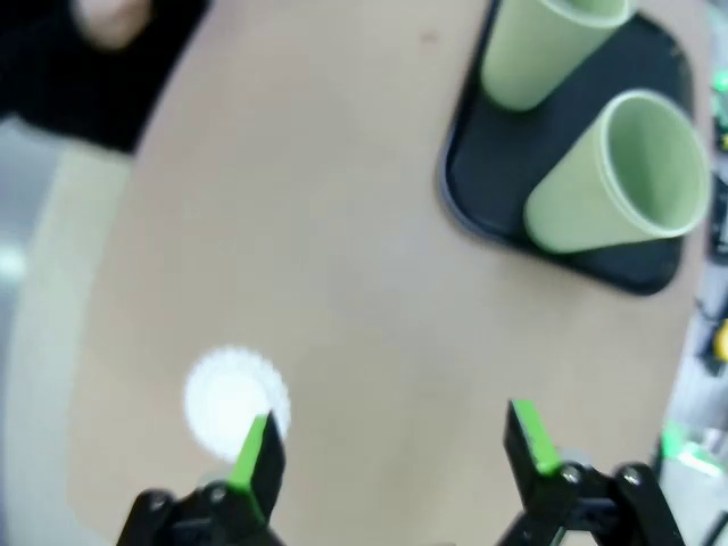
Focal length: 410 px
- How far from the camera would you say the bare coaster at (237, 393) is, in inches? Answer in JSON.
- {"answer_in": 13.1}
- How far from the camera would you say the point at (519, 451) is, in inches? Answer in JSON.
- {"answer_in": 4.3}
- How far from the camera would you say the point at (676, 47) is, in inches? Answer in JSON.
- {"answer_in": 12.7}
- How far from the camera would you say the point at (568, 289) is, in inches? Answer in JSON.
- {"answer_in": 14.2}
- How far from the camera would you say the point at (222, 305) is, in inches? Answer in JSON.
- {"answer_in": 13.4}
